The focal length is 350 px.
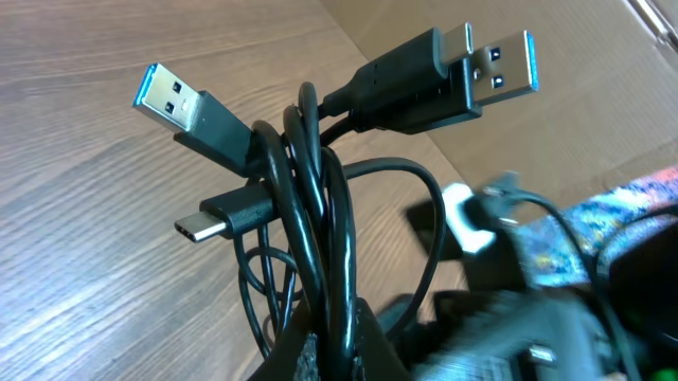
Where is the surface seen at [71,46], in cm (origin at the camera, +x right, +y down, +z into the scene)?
(-32.7, -17.7, 41.5)

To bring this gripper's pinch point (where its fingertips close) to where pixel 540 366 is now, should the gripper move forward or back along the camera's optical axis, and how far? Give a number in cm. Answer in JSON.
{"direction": "forward", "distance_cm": 3.8}

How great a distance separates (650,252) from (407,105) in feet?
0.49

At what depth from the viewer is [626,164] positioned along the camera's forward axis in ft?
2.21

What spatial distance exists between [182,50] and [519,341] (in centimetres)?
55.9

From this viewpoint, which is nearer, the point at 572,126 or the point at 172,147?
the point at 172,147

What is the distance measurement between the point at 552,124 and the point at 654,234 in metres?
0.62

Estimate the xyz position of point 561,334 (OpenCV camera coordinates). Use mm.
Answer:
(88, 57, 136)

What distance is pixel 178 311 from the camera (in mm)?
356

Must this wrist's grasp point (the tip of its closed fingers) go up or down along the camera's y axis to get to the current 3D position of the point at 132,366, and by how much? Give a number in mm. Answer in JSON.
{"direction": "down", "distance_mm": 128}

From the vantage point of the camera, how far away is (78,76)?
40.3 cm

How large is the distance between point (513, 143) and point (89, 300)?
31.13 inches

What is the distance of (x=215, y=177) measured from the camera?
451mm

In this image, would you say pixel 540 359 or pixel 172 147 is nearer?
pixel 540 359

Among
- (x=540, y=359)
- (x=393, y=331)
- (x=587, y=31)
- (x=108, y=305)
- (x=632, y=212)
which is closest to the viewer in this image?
(x=540, y=359)

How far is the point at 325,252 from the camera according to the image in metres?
0.09

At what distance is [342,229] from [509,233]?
0.440 ft

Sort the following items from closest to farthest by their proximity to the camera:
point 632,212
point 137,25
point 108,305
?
1. point 108,305
2. point 137,25
3. point 632,212

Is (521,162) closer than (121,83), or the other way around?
(121,83)

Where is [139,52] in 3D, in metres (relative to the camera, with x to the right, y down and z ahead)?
(-0.276, -0.191, 0.468)

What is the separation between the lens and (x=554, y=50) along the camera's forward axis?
2.113ft

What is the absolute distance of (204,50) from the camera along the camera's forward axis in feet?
1.78

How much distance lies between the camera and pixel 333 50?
30.40 inches

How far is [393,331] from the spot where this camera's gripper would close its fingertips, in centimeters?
9.8

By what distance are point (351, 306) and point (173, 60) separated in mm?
528

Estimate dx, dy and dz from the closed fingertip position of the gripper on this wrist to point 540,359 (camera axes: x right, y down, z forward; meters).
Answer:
(0.079, 0.032, 0.038)

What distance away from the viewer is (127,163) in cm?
39.2
